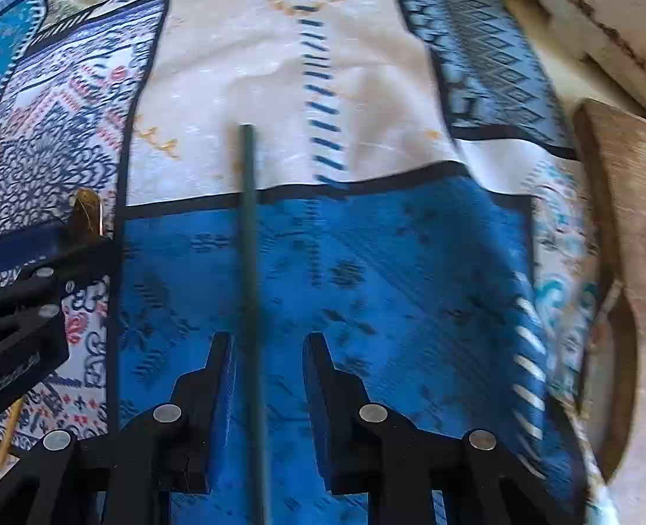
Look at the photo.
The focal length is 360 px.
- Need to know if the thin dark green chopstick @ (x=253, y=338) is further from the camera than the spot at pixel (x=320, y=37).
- no
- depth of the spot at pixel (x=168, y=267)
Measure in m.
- Looks like 0.152 meters.
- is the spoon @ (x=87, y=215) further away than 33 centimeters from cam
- no
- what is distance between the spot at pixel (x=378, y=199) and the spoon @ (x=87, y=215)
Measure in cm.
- Just about 14.0 centimeters.
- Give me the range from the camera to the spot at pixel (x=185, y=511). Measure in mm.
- Roughly 124 millimeters from the viewpoint.
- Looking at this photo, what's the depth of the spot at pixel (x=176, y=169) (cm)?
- Depth: 16.4 centimeters.
